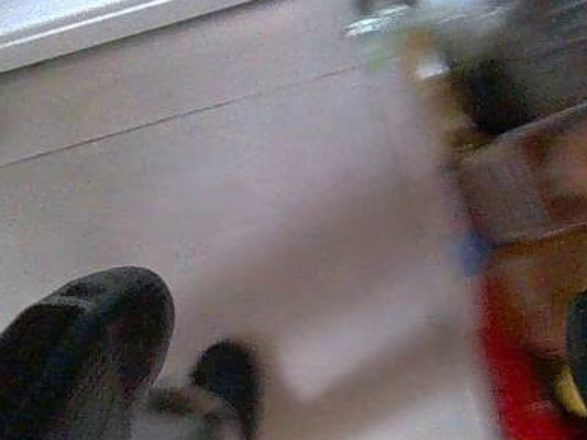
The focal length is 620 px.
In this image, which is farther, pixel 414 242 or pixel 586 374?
pixel 414 242

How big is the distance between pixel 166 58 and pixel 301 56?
5.66 inches

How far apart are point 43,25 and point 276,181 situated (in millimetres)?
271

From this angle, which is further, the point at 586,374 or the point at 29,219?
the point at 29,219

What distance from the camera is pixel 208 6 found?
65.8 cm

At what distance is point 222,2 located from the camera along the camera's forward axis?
0.658 meters

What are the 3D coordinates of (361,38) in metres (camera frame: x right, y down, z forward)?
(0.074, -0.192, 0.665)

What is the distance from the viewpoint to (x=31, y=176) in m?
0.676

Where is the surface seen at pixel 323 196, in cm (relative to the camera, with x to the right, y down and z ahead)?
(3.4, -2.5, 67.0)

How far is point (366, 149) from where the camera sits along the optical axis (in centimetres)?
67.0

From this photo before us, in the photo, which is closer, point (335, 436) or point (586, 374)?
point (586, 374)

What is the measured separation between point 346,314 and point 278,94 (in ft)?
0.813

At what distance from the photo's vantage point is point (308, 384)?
0.650 metres

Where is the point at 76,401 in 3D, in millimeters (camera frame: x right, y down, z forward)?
(-24, 20, 68)

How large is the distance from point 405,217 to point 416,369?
0.164 metres

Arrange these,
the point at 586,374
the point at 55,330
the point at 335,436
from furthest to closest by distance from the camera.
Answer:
the point at 335,436, the point at 586,374, the point at 55,330

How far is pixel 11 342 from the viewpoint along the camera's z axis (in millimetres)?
70

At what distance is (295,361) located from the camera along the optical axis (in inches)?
25.72

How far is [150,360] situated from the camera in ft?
0.324

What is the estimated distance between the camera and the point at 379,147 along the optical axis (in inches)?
26.34

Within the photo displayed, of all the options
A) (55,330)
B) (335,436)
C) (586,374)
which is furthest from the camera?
(335,436)

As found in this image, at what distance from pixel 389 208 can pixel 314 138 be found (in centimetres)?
11.0

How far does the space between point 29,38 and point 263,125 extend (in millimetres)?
242
